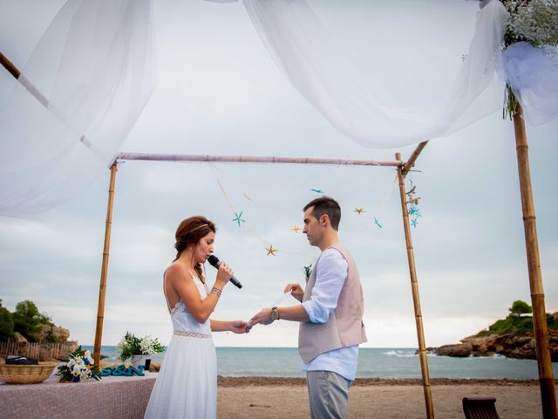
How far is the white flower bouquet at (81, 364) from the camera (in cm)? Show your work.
Edge pixels: (56, 373), (100, 373)
Actual span ~ 27.7 cm
Apparent span = 100 - 56 = 44 px
Focal length ~ 430 px
Distance = focal length * actual span / apparent span = 430 * 27.7 / 44 = 270.7 cm
